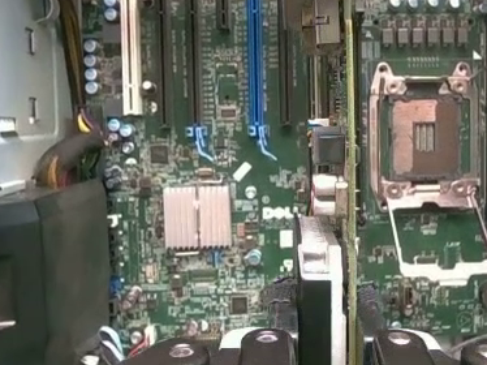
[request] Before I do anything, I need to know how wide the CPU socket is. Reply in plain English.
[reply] The CPU socket: about 77 millimeters.
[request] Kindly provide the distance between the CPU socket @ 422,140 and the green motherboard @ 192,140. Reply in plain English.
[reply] Estimated: 159 millimeters.
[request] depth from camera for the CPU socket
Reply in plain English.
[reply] Around 356 millimeters.
